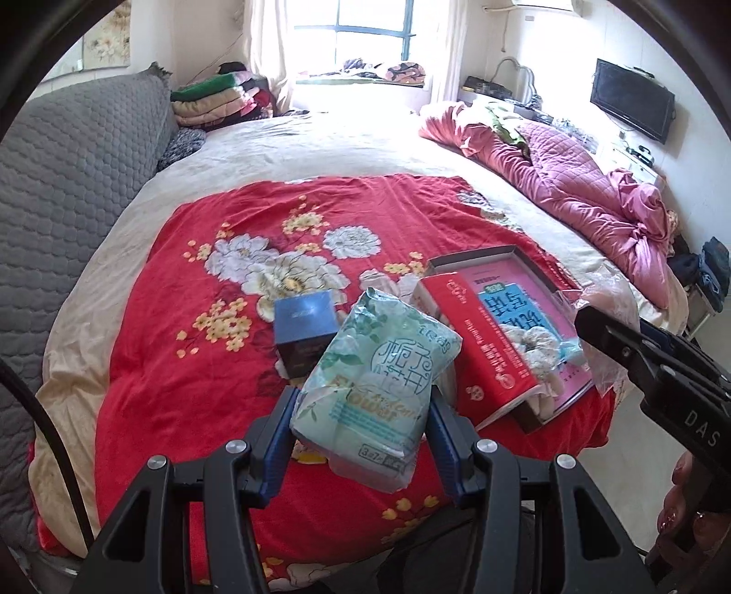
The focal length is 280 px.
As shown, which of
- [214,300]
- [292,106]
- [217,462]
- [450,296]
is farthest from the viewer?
[292,106]

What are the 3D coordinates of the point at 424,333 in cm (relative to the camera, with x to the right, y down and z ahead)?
(2.6, 0.6, 11.5)

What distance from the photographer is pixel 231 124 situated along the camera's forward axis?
130.4cm

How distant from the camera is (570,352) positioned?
0.335 m

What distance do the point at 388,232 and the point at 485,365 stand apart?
1.194 feet

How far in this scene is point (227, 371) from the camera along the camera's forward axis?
325 mm

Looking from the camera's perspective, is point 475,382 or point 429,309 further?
point 429,309

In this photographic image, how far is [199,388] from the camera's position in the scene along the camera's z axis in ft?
0.986

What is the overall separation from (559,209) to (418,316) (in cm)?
87.6

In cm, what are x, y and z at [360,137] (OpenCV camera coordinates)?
(-0.9, -78.7, 102.8)

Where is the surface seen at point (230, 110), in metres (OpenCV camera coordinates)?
(-0.834, -1.313, 1.252)

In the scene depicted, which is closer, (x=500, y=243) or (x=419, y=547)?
(x=419, y=547)

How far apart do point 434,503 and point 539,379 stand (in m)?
0.201

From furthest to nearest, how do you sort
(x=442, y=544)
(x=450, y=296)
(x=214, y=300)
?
(x=214, y=300)
(x=450, y=296)
(x=442, y=544)

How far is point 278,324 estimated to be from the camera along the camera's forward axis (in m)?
0.314

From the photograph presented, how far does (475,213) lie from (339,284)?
16.36 inches

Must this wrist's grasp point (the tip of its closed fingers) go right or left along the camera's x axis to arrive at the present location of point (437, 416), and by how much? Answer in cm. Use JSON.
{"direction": "right", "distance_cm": 2.7}

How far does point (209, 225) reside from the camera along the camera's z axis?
0.527 m

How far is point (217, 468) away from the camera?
6.3 centimetres

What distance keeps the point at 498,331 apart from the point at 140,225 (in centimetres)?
85.0

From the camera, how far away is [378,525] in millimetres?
241

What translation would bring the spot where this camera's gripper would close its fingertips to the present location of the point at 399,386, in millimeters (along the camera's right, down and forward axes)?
(14, -10, -30)

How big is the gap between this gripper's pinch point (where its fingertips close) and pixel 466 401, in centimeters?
18.6

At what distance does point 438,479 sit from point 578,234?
0.815m

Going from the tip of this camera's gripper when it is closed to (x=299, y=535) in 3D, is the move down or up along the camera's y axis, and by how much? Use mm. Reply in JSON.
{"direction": "down", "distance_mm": 185}

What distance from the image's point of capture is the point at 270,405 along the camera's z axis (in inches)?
12.13

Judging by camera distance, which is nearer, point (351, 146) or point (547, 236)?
point (547, 236)
